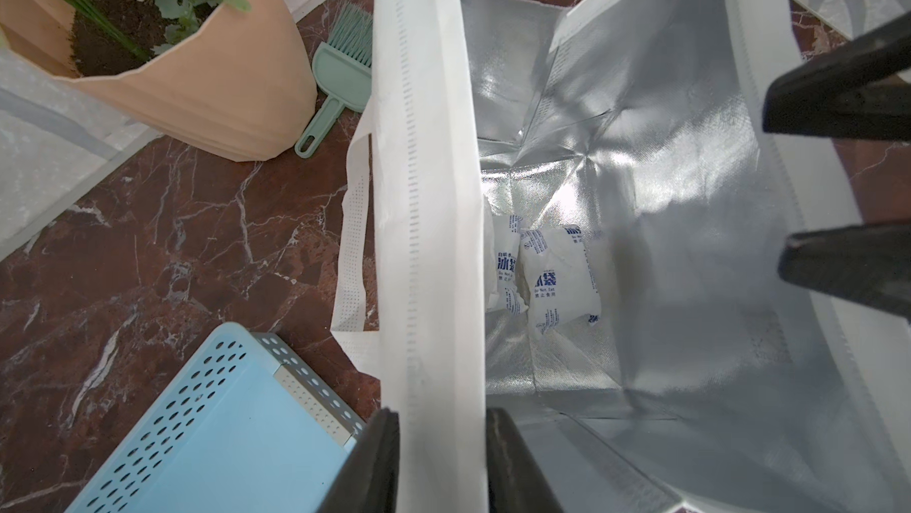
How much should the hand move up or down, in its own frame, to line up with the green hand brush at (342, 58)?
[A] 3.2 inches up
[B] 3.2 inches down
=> A
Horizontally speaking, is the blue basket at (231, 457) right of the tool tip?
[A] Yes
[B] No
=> B
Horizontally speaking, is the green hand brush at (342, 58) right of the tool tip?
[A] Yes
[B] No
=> B
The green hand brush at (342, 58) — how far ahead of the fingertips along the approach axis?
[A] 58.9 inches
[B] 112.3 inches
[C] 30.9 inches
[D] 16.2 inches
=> D
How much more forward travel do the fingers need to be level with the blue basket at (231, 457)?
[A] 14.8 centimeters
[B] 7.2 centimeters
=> A
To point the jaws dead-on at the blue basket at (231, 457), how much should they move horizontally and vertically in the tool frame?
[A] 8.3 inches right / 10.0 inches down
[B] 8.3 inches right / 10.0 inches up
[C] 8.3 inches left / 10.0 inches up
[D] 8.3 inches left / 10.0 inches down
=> D
